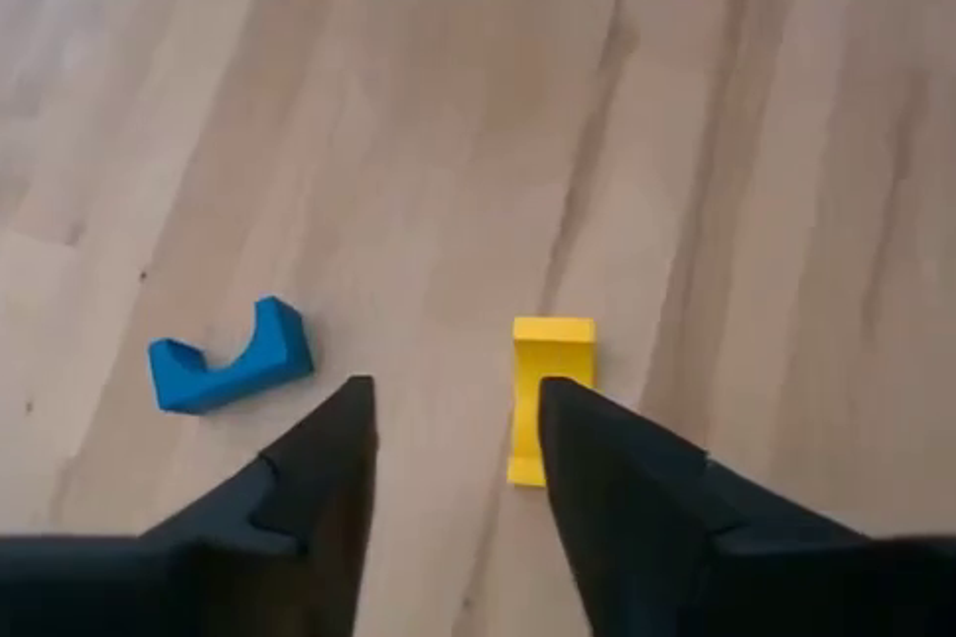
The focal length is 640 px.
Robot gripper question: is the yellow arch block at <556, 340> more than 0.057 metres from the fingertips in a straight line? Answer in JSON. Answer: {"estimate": true}
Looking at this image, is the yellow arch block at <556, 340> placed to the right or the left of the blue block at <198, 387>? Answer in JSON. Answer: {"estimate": "right"}
